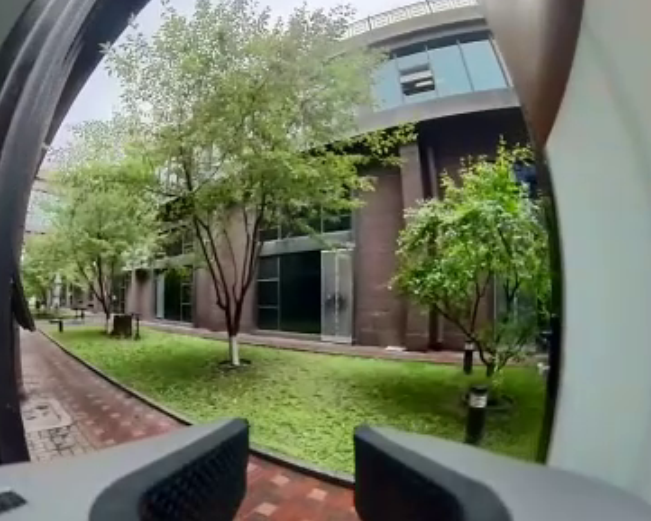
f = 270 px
Measure the straight-line distance from point (395, 354) to point (327, 321). [feet] Leave out the unit.

7.5

Measure the straight-line distance from point (264, 433) to point (296, 271). [feet] Leave out the unit.

19.2

Measure the straight-line distance from point (356, 305) to point (372, 220). [feet] Leave out the unit.

7.1

